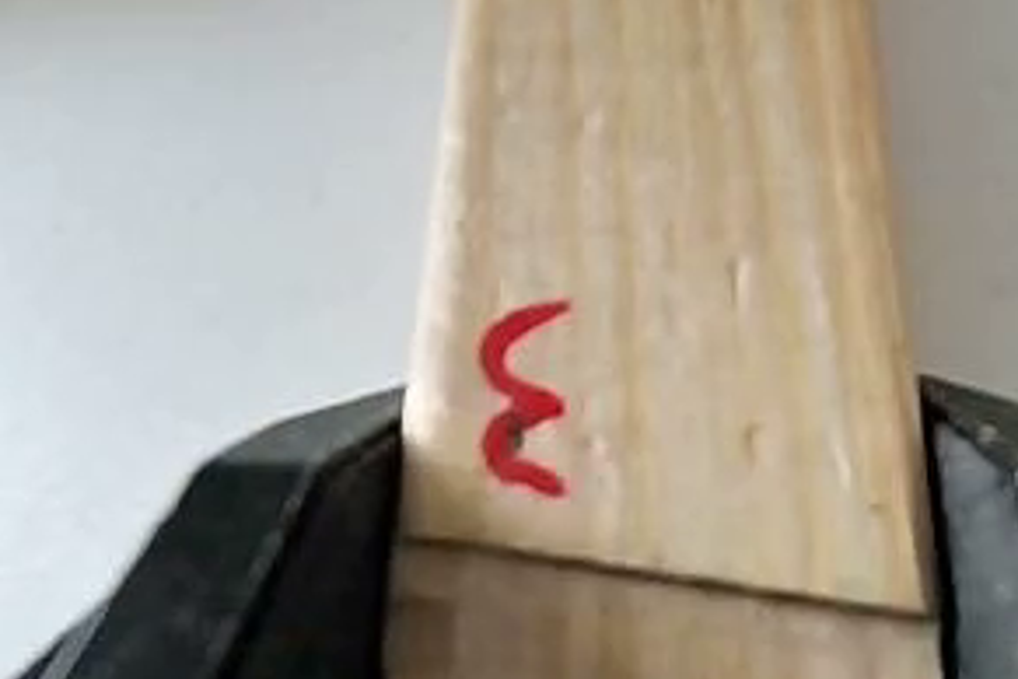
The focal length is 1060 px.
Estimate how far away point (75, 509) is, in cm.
10.3
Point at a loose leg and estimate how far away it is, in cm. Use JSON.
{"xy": [673, 134], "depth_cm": 9.3}
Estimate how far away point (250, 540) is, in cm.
6.7
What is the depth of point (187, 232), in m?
0.116
